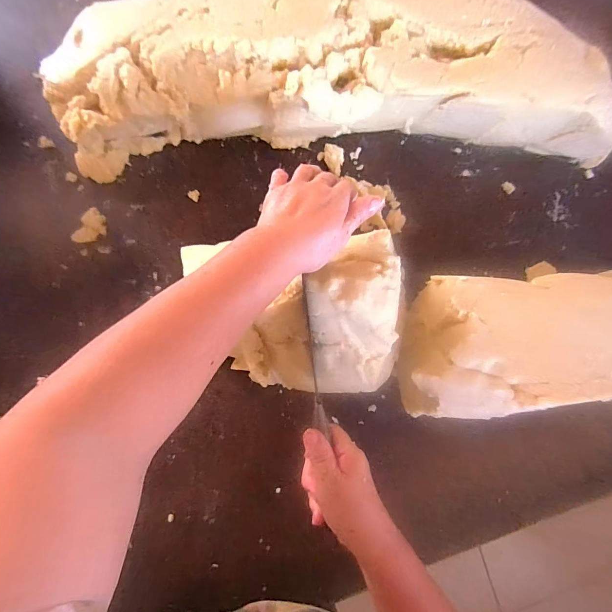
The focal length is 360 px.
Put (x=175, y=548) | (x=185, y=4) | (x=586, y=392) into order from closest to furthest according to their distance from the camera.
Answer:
(x=586, y=392) < (x=175, y=548) < (x=185, y=4)

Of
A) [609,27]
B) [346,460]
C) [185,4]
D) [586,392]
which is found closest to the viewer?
[346,460]

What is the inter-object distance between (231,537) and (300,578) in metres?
0.110

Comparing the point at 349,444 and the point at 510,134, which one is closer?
the point at 349,444

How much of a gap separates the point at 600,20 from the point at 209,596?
117.4 centimetres

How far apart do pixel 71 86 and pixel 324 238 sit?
477 mm

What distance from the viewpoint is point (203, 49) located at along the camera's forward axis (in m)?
0.474

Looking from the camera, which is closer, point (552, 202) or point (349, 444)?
point (349, 444)

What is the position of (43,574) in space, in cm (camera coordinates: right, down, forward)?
(-12.1, 12.4, 15.8)

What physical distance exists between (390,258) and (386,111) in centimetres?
27.4

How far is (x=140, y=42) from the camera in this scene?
494 millimetres

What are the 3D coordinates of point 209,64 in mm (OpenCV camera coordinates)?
(-123, -304, 482)

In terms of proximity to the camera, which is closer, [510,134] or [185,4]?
[185,4]

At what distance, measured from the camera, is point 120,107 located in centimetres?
50.3

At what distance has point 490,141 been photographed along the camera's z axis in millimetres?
597

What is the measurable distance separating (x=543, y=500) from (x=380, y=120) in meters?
0.625

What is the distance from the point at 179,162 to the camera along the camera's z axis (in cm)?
60.2

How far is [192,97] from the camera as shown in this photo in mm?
502

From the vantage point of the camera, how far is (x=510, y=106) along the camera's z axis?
1.667 ft

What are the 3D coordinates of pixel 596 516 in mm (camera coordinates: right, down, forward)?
(1141, 834, 1359)

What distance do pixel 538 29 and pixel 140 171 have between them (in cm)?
62.0

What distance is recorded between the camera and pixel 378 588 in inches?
12.24

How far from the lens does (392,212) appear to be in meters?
0.584
